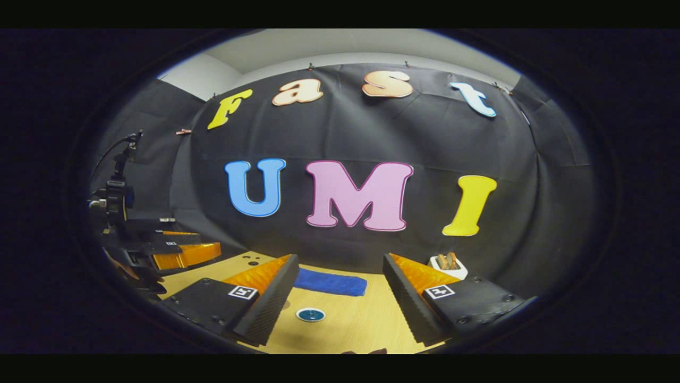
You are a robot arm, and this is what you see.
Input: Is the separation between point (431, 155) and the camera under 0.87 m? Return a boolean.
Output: true
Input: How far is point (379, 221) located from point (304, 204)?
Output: roughly 0.29 m
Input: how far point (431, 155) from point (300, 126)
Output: roughly 0.51 m
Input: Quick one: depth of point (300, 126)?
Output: roughly 0.55 m
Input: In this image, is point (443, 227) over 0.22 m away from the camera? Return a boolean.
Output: true
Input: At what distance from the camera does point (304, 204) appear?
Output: roughly 0.61 m
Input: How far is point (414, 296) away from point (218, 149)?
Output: roughly 0.88 m
